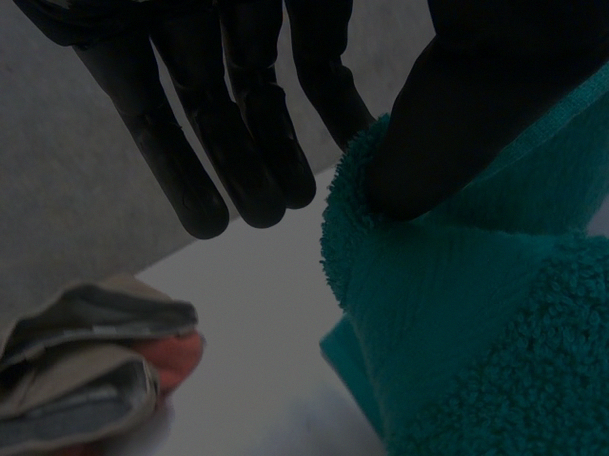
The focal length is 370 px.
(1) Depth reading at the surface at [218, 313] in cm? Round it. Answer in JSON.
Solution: {"value_cm": 46}
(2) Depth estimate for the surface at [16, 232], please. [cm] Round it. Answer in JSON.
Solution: {"value_cm": 60}
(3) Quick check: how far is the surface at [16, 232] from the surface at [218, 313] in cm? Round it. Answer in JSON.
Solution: {"value_cm": 40}
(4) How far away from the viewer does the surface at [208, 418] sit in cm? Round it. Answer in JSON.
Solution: {"value_cm": 32}
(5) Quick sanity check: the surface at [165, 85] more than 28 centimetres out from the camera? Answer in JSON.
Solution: {"value": true}
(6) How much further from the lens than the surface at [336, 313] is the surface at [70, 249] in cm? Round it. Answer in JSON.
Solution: {"value_cm": 27}
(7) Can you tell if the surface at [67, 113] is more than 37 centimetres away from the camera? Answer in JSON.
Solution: {"value": true}
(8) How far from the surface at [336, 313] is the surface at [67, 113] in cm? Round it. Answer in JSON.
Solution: {"value_cm": 54}
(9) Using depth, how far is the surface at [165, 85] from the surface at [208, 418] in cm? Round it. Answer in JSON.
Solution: {"value_cm": 55}
